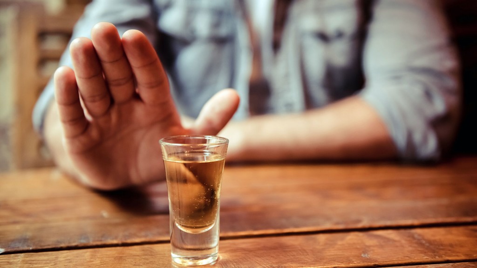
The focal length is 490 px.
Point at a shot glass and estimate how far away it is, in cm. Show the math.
Location: (194, 195)
Edges: (194, 135), (194, 265)
Size in the image = 265 − 135 = 130 px
Actual size ≈ 9.8 cm
Distance from the camera = focal length × actual size / size in the image = 490 × 9.8 / 130 = 36.9 cm
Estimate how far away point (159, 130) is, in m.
0.469
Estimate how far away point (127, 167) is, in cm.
48.6
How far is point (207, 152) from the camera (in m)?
0.372
